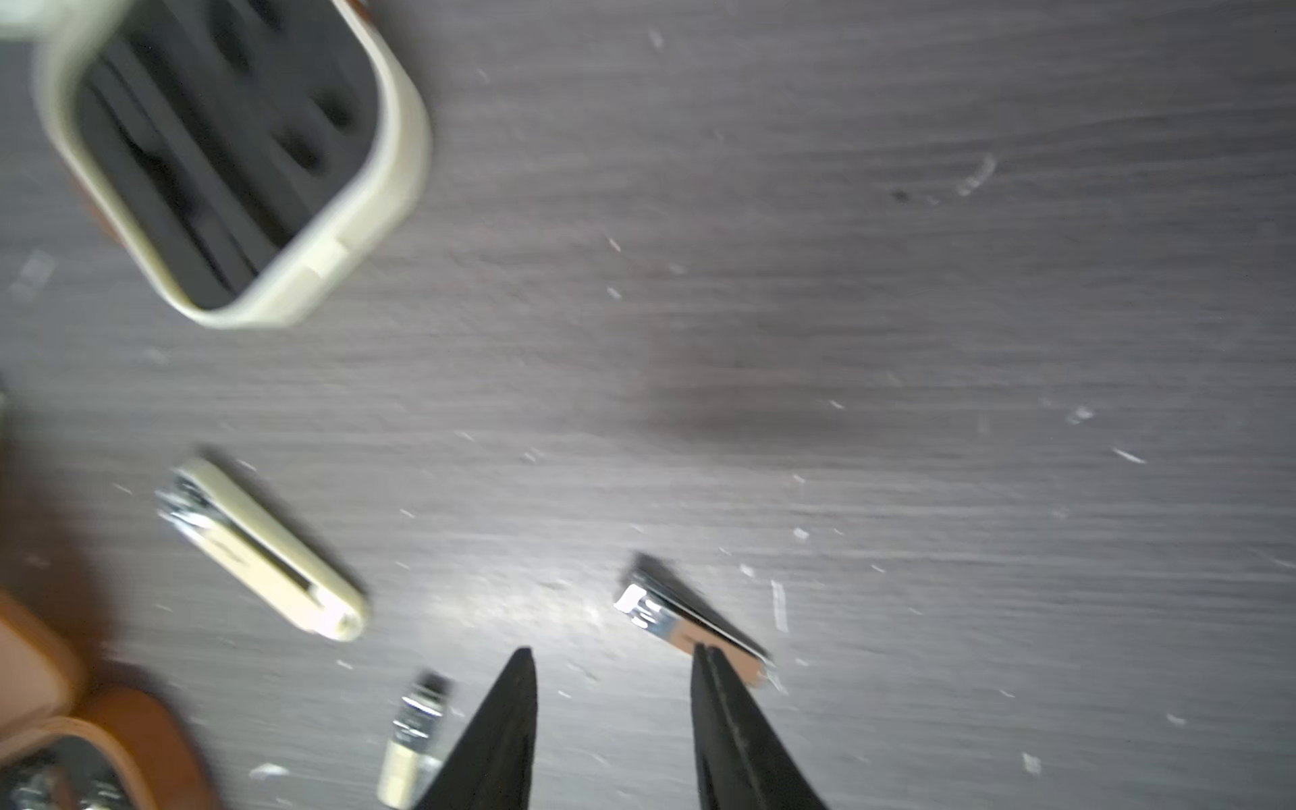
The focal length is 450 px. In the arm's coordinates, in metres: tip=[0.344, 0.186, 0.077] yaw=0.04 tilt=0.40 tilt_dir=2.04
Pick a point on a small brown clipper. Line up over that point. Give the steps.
Small brown clipper: pixel (690, 622)
Where the gripper would land: (668, 543)
Gap right in the image: about 0.009 m
Gap up in the image: about -0.026 m
Image right, in the arm's axes = (cos(yaw), sin(yaw)) = (cos(0.04), sin(0.04)) = (0.999, 0.040)
Image up, in the arm's axes = (-sin(yaw), cos(yaw)) = (-0.040, 0.999)
Move = gap right * image right + gap up * image up = 0.009 * (0.999, 0.040) + (-0.026) * (-0.040, 0.999) = (0.010, -0.026) m
Goal = tip + move = (0.344, 0.186) + (0.010, -0.026) = (0.354, 0.160) m
Distance to move = sqrt(0.010^2 + (-0.026)^2) = 0.028 m
Lined up to begin with (within 0.02 m)? 0.028 >= 0.02, so no
